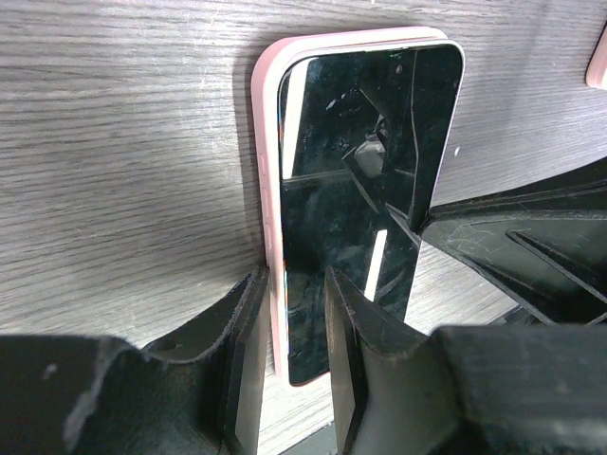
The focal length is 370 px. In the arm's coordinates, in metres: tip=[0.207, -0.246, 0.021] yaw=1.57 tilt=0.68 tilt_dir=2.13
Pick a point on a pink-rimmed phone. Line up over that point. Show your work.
Pink-rimmed phone: at (334, 95)
Where the gripper would land: (296, 275)
Offset right in the picture ≈ 0.011 m
Offset up in the picture ≈ 0.069 m
Picture right, in the arm's axes = (cos(yaw), sin(yaw)) = (cos(1.57), sin(1.57)) = (0.001, 1.000)
Picture up, in the arm's axes = (-sin(yaw), cos(yaw)) = (-1.000, 0.001)
Move = offset right · picture right + offset up · picture up = 0.011 · (0.001, 1.000) + 0.069 · (-1.000, 0.001) = (-0.069, 0.011) m
Target = tip + move = (0.207, -0.246) + (-0.069, 0.011) = (0.138, -0.235) m
Distance to move = √((-0.069)² + 0.011²) = 0.070 m
Lined up before moving (within 0.02 m)? 0.070 ≥ 0.02, so no
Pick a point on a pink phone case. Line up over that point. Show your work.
Pink phone case: at (285, 51)
Where the gripper would land: (296, 275)
Offset right in the picture ≈ -0.004 m
Offset up in the picture ≈ 0.082 m
Picture right, in the arm's axes = (cos(yaw), sin(yaw)) = (cos(1.57), sin(1.57)) = (0.001, 1.000)
Picture up, in the arm's axes = (-sin(yaw), cos(yaw)) = (-1.000, 0.001)
Move = offset right · picture right + offset up · picture up = -0.004 · (0.001, 1.000) + 0.082 · (-1.000, 0.001) = (-0.082, -0.004) m
Target = tip + move = (0.207, -0.246) + (-0.082, -0.004) = (0.125, -0.250) m
Distance to move = √((-0.082)² + (-0.004)²) = 0.082 m
Lined up before moving (within 0.02 m)? 0.082 ≥ 0.02, so no
